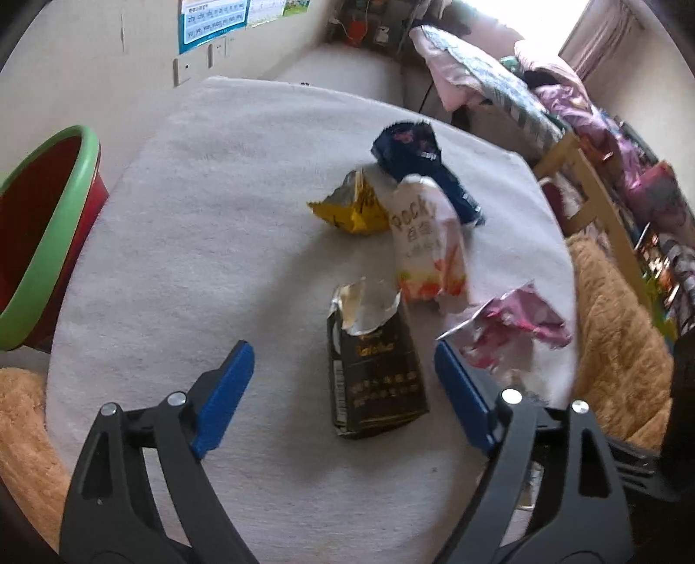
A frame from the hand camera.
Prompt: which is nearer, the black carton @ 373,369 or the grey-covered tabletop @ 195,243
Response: the black carton

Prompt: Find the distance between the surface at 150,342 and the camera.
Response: 12.2 cm

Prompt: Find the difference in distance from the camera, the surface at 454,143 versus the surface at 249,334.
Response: 16.5 cm

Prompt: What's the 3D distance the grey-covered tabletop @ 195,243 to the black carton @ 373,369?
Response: 13.6 cm

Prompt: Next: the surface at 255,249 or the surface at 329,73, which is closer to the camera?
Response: the surface at 255,249

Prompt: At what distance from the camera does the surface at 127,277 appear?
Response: 13.3 cm

